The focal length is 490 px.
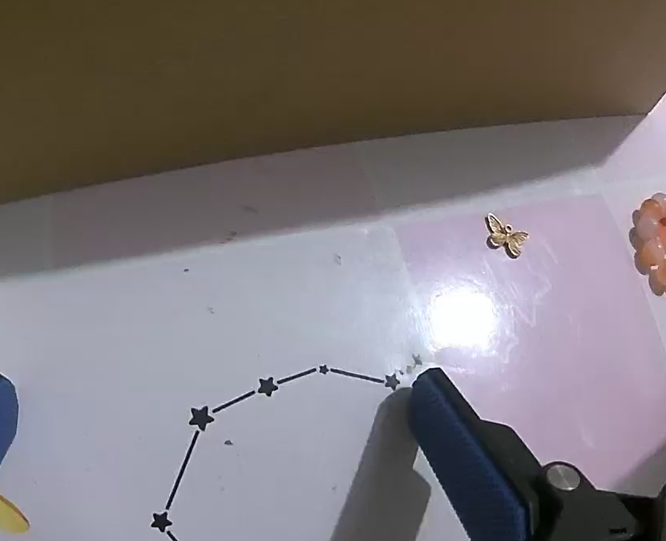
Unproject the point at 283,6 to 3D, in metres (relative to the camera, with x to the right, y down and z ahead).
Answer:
(-0.008, -0.055, 0.092)

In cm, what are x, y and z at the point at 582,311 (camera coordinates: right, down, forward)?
(8.2, 1.4, 14.6)

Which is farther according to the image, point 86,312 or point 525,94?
point 525,94

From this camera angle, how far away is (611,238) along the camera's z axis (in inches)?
6.38

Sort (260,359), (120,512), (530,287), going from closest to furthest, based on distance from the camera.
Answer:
(120,512), (260,359), (530,287)

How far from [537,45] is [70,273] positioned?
15.0 centimetres

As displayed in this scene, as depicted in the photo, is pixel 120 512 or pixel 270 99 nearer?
pixel 120 512

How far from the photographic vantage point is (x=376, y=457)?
0.115 m

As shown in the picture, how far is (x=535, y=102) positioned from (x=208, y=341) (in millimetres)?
138

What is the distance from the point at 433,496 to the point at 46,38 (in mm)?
136

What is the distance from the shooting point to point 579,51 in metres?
0.138

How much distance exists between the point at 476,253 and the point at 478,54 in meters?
0.058

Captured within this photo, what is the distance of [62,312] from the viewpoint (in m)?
0.111

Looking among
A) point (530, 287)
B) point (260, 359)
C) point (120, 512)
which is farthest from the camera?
point (530, 287)

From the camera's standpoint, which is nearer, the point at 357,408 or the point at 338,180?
the point at 357,408

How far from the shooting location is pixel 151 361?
0.112 metres

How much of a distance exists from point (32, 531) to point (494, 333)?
0.428 ft

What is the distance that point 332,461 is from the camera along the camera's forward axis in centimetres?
11.2

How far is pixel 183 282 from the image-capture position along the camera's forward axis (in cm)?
12.2

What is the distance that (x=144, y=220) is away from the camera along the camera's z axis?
0.126 metres

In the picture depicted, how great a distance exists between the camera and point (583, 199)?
0.166 m

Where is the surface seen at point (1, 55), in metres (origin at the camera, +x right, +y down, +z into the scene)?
(-0.064, -0.043, 0.075)

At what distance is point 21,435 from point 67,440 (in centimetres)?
1.2
